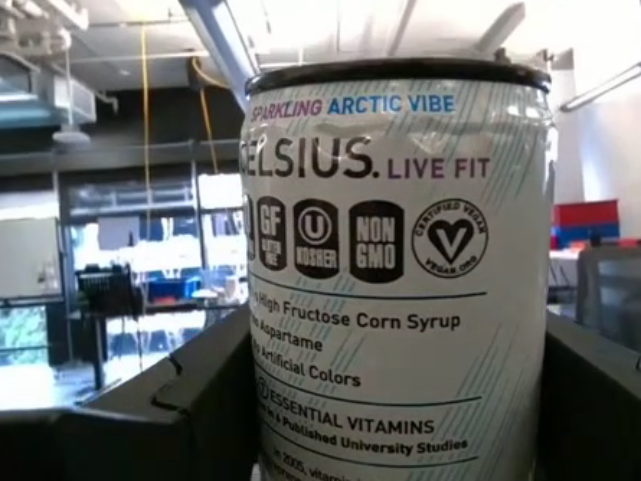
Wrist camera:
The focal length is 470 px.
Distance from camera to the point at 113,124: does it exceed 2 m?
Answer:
yes
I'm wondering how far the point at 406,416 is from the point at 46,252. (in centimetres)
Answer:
509.9 cm
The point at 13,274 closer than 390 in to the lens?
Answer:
yes
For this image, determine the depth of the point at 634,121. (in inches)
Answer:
156.8 in
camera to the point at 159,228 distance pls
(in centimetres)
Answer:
480.3 cm
